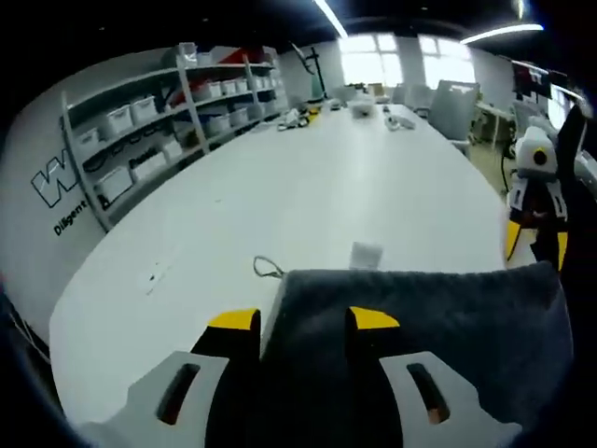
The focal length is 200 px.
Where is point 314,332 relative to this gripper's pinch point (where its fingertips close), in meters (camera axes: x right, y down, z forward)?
(0.012, 0.032, 0.008)

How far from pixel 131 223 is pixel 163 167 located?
183.2cm

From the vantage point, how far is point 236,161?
2.350ft

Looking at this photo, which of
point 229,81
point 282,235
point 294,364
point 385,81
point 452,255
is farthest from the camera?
point 385,81

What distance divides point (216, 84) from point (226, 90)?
0.750 ft

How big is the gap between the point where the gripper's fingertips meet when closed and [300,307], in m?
0.030

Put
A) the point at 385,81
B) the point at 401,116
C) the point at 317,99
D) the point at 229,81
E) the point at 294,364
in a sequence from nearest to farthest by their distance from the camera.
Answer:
the point at 294,364 → the point at 401,116 → the point at 317,99 → the point at 229,81 → the point at 385,81

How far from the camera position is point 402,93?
2758 mm

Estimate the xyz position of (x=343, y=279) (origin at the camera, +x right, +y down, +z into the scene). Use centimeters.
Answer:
(3.5, 4.8, 16.2)

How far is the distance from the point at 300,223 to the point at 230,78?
14.894ft

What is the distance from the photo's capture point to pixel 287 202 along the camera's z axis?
365 millimetres

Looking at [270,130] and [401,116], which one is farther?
[270,130]

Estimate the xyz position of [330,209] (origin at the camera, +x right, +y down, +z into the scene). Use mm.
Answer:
(46, -21, 316)

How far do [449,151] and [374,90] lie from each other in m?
3.603

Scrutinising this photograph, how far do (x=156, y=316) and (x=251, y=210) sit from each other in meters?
0.257

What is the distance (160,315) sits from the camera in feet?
0.660

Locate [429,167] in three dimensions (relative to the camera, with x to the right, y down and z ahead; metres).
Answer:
(0.290, -0.126, 0.371)

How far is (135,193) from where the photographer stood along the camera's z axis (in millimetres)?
1907

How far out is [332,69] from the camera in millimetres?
4396

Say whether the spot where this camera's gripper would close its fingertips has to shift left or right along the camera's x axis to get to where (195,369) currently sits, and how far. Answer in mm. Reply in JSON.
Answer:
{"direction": "left", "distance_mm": 39}

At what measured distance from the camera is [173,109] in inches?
66.13

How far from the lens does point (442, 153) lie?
0.423 metres

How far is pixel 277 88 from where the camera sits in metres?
4.156

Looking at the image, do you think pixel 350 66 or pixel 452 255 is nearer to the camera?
pixel 452 255

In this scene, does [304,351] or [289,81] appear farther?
[289,81]

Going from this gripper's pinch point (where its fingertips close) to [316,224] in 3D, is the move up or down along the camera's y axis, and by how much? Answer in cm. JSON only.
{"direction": "up", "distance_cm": 4.8}

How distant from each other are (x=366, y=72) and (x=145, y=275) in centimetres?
614.2
